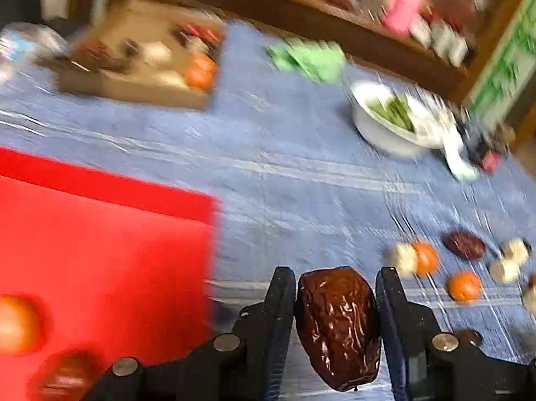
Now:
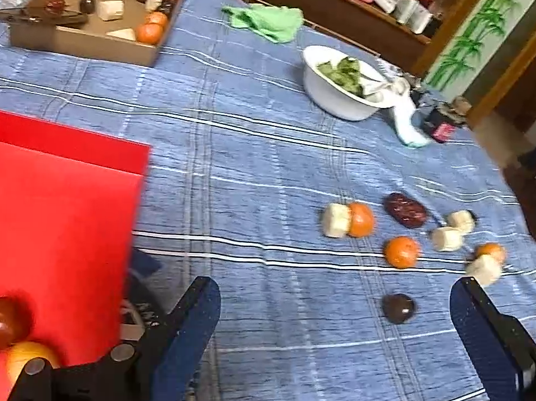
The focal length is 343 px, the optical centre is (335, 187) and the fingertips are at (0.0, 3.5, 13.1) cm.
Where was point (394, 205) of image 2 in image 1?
[453, 241]
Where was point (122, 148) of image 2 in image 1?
[187, 198]
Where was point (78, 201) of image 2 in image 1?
[146, 252]
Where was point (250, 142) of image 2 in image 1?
[311, 186]
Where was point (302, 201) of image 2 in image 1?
[368, 244]
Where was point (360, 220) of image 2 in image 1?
[426, 259]
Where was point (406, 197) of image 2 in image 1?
[464, 232]
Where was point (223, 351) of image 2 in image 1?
[305, 394]
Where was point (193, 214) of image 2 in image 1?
[263, 262]
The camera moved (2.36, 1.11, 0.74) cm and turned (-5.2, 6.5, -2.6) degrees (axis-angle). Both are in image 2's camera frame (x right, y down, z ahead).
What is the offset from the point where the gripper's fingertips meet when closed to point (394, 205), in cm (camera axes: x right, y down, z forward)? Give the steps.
Same point in image 1: (453, 241)
Lens distortion: too large to triangulate
Depth by eye ~ 37.6 cm
Right of the camera = (x - centre x) * depth / focal length = (394 - 335) * 37.6 / 343 = 6.5 cm
Down from the camera = (y - centre y) * depth / focal length = (205 - 187) * 37.6 / 343 = 2.0 cm
Offset = (right, down, depth) - fingertips = (6.5, 2.0, 37.6) - (0.0, 3.5, 13.1) = (6.5, -1.5, 24.5) cm
Between the fingers? no
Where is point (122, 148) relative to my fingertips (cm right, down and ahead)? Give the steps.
Same point in image 1: (187, 198)
Lens distortion: too large to triangulate
Depth by eye ~ 22.8 cm
Right of the camera ~ -16.6 cm
Down from the camera ~ -3.0 cm
Offset = (right, down, depth) - fingertips = (-16.6, -3.0, 22.8) - (0.0, 3.5, 13.1) = (-16.6, -6.5, 9.7) cm
Between the fingers? no
